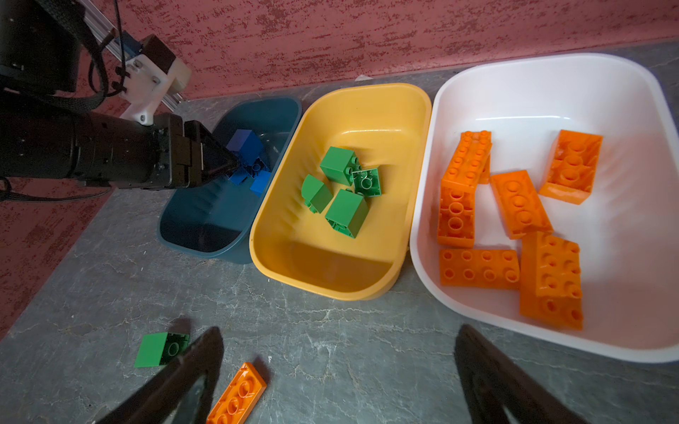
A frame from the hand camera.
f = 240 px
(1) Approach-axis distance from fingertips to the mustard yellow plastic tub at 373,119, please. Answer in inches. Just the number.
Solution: 11.4
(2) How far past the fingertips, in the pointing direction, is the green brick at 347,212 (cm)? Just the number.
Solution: 17.0
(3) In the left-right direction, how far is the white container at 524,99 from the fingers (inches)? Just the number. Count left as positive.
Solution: -8.4
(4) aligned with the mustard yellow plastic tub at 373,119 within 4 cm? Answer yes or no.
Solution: no
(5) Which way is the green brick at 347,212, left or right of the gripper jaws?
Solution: right
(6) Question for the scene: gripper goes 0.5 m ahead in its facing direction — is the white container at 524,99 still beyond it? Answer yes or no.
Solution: no
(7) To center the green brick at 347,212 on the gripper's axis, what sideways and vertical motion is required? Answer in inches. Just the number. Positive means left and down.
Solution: (-0.6, 1.5)
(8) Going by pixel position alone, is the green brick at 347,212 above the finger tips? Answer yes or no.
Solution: yes
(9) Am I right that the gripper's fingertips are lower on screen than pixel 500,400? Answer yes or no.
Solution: no
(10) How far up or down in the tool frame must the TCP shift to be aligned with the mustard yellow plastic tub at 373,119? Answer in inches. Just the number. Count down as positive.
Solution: -1.5
